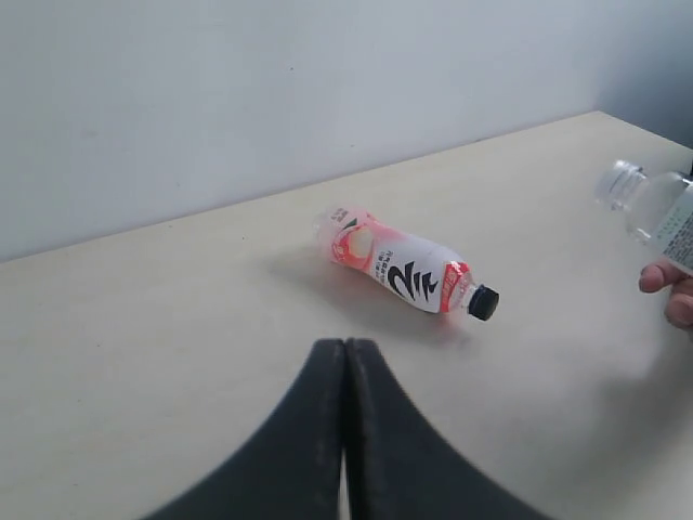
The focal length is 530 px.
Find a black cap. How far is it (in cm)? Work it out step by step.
Pixel: (484, 300)
Opposite edges: (476, 317), (490, 289)
Apparent span = sqrt((490 - 476)^2 + (317 - 289)^2) = 31 px
Real span ≈ 2.9 cm
Distance from the camera = focal length * real span / apparent span = 530 * 2.9 / 31 = 49.6 cm
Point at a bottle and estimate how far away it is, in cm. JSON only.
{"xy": [419, 270], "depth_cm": 50.6}
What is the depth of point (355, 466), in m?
0.088
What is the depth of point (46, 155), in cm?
55.3
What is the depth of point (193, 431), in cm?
42.0
